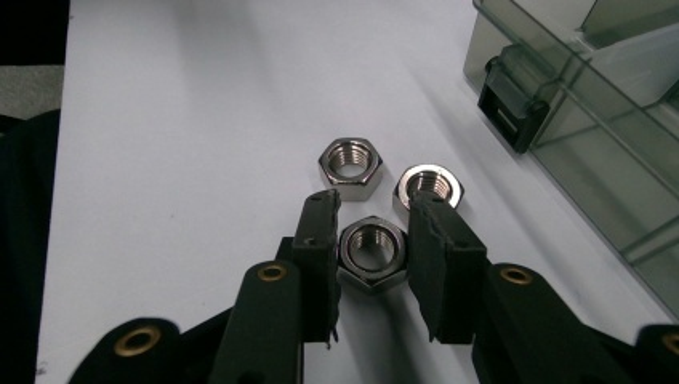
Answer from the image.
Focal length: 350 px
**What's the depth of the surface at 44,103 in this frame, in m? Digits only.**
1.129

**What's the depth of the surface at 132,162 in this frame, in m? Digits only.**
0.147

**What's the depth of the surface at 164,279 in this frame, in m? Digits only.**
0.118

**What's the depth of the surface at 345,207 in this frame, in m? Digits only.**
0.126

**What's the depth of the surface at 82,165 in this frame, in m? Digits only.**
0.148

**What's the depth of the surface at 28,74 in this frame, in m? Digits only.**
1.214

